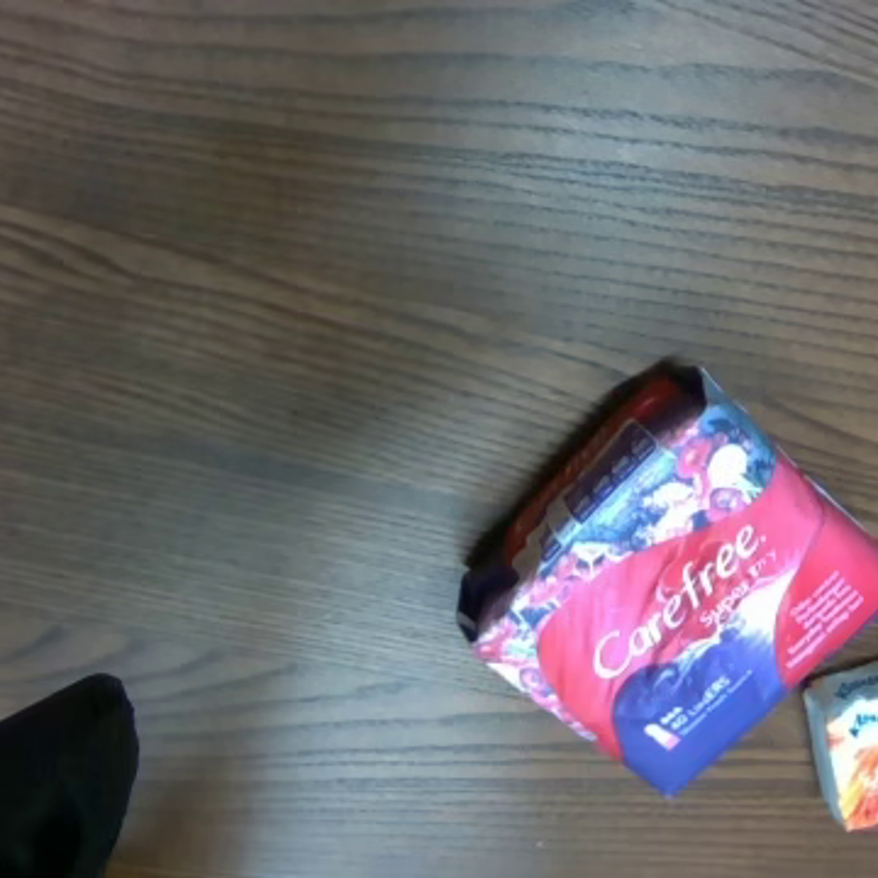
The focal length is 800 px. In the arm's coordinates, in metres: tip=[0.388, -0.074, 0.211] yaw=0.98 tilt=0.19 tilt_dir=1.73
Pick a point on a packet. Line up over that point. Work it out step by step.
Packet: at (681, 576)
Going straight down, the gripper lands at: (451, 347)
Offset right in the image ~ 0.074 m
Offset up in the image ~ -0.067 m
Image right, in the arm's axes = (cos(yaw), sin(yaw)) = (cos(0.98), sin(0.98)) = (0.557, 0.830)
Image up, in the arm's axes = (-sin(yaw), cos(yaw)) = (-0.830, 0.557)
Move = offset right * image right + offset up * image up = 0.074 * (0.557, 0.830) + (-0.067) * (-0.830, 0.557) = (0.097, 0.024) m
New position = tip + move = (0.388, -0.074) + (0.097, 0.024) = (0.485, -0.050) m
Length of the move = sqrt(0.097**2 + 0.024**2) = 0.100 m
Already lined up (within 0.02 m)? 0.100 >= 0.02, so no
